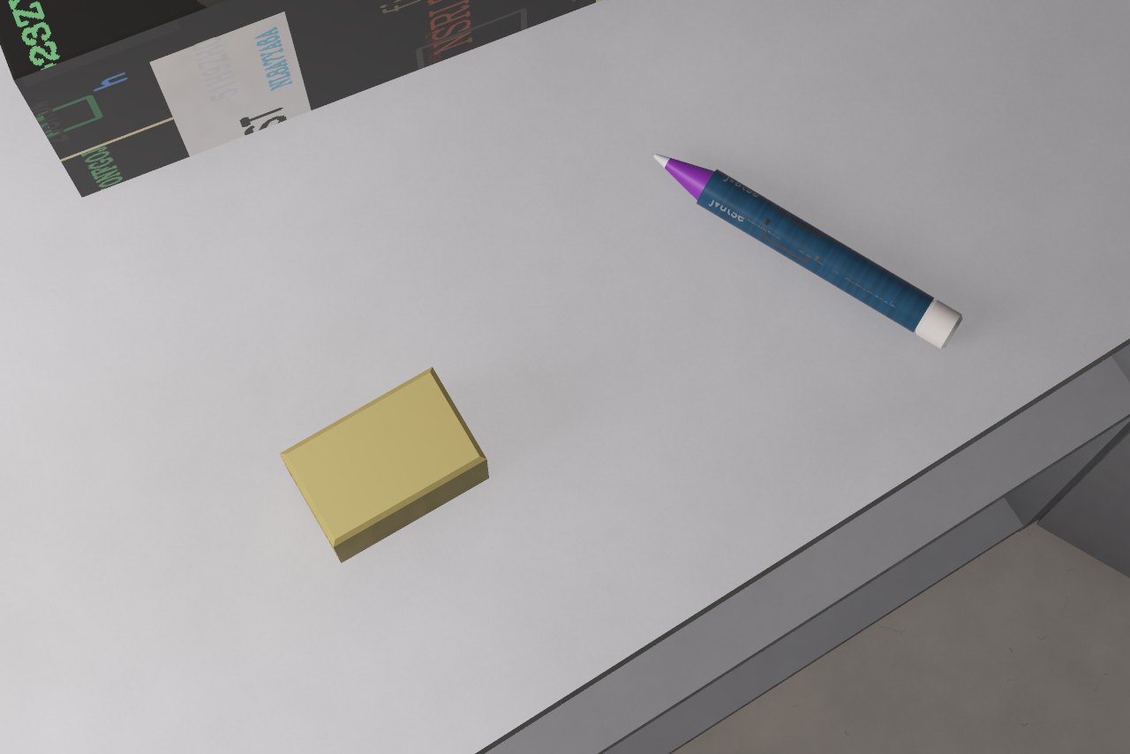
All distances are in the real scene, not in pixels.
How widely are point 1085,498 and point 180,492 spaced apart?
22.43 inches

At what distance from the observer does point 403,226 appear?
29.79 inches

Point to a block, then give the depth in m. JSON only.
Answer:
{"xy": [387, 464], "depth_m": 0.713}

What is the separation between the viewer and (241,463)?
0.742 meters

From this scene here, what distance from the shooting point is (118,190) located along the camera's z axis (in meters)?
0.758

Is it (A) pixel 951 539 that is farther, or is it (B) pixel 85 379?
(A) pixel 951 539

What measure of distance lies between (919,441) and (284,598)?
17.2cm

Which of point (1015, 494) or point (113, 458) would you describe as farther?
point (1015, 494)

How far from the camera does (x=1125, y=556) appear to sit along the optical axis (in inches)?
49.65

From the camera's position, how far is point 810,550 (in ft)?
3.312

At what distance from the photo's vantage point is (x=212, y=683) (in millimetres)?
730

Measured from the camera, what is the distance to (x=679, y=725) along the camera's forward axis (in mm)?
1264

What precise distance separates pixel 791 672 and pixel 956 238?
1.771 ft

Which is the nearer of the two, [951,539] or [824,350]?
[824,350]

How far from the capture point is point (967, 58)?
0.768m

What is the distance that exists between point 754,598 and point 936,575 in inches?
11.47

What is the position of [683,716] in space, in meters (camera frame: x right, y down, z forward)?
(0.053, 0.152, 1.264)

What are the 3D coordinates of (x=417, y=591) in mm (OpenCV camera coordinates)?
(-39, 56, 735)
